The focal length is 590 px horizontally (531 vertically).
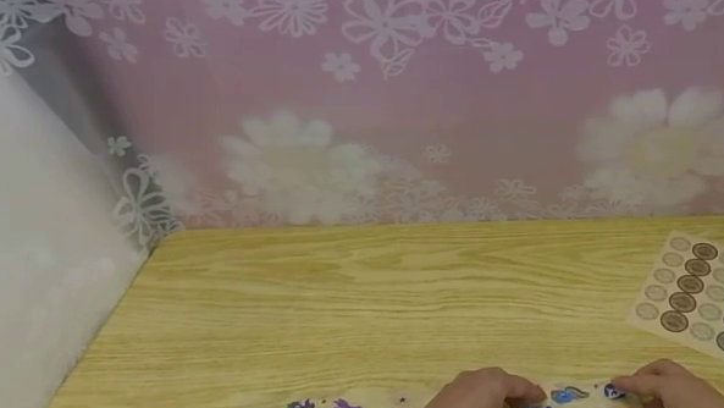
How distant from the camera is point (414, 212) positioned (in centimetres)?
70.6

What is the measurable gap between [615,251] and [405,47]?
334 millimetres

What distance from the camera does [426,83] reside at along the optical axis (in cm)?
55.2

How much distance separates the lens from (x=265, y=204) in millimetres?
737

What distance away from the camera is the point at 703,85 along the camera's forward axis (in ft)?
1.605

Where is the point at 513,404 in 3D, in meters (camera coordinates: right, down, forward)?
(0.128, 0.189, 0.497)

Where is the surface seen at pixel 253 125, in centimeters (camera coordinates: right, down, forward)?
(-10.8, -9.1, 64.4)

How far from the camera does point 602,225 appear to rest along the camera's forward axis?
644 millimetres

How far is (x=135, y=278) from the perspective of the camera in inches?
29.64

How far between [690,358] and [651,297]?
3.08 inches

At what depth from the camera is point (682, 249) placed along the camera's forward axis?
1.933ft

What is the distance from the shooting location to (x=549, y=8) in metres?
0.466

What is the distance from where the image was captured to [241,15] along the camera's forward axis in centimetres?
53.8

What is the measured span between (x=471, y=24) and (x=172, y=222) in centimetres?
47.2

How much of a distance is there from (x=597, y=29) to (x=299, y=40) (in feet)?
0.878

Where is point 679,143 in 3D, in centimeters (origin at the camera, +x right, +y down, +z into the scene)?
(32.1, -6.7, 54.5)

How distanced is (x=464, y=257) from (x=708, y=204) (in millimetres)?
288
